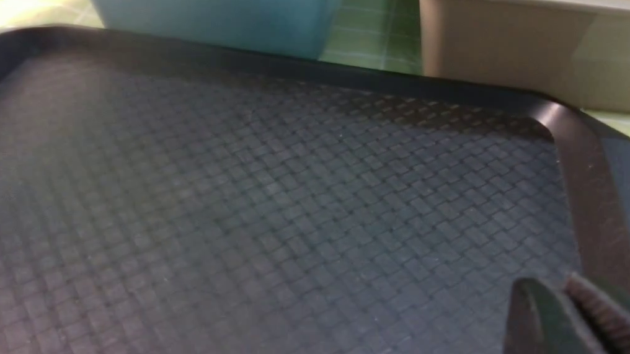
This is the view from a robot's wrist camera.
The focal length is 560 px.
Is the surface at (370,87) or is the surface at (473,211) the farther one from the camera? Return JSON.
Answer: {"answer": "surface at (370,87)"}
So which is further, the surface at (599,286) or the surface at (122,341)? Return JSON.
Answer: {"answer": "surface at (122,341)"}
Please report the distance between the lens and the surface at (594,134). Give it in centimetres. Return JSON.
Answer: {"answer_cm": 32.8}
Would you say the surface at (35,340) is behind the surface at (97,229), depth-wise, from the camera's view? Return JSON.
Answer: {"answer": false}
